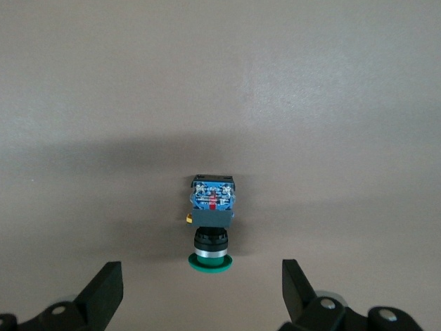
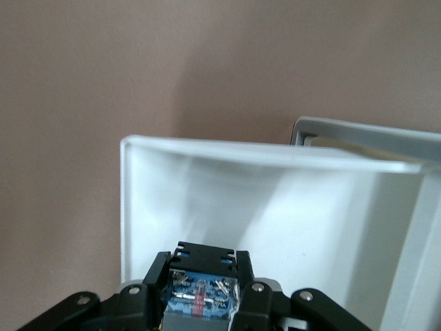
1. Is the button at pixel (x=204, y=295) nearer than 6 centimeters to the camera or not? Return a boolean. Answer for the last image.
false
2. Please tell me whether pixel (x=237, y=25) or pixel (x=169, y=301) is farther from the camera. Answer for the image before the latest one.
Between pixel (x=237, y=25) and pixel (x=169, y=301), the object deeper in the scene is pixel (x=169, y=301).
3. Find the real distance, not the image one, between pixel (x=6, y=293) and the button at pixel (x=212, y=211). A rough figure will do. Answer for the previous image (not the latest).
The distance of pixel (x=6, y=293) from the button at pixel (x=212, y=211) is about 22 centimeters.
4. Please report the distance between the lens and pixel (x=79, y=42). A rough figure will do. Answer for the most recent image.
The range from the camera to pixel (x=79, y=42) is 22 centimeters.
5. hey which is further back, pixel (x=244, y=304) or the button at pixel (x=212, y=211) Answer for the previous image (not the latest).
Comparing pixel (x=244, y=304) with the button at pixel (x=212, y=211), the object at greater depth is pixel (x=244, y=304).
